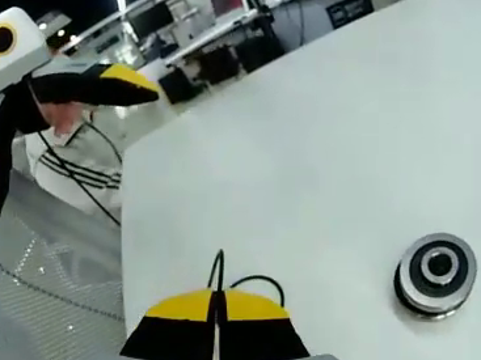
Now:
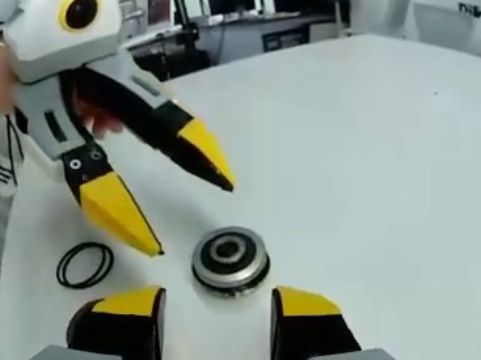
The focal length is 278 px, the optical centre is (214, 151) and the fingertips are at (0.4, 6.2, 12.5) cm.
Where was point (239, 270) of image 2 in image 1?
[450, 292]
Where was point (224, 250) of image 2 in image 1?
[437, 265]
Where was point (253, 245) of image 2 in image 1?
[465, 261]
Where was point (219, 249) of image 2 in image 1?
[431, 263]
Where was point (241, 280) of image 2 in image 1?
[451, 305]
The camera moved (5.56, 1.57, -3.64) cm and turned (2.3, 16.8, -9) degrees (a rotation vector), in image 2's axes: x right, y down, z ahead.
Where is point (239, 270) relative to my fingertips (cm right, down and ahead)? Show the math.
In image 1: (450, 292)
Lens distortion: too large to triangulate
Estimated depth: about 13.6 cm
Right of the camera: about 1.3 cm
Down from the camera: about 6.2 cm
Offset = (right, down, depth) - fingertips = (1.3, 6.2, 13.6) - (0.4, 6.2, 12.5) = (0.9, 0.0, 1.1) cm
Is that point where the fingertips would close? maybe
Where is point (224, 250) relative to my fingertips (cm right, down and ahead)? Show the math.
In image 1: (437, 265)
Lens distortion: too large to triangulate
Estimated depth: about 14.8 cm
Right of the camera: about 0.6 cm
Down from the camera: about 5.5 cm
Offset = (right, down, depth) - fingertips = (0.6, 5.5, 14.8) - (0.4, 6.2, 12.5) = (0.2, -0.7, 2.3) cm
Is that point where the fingertips would close? no
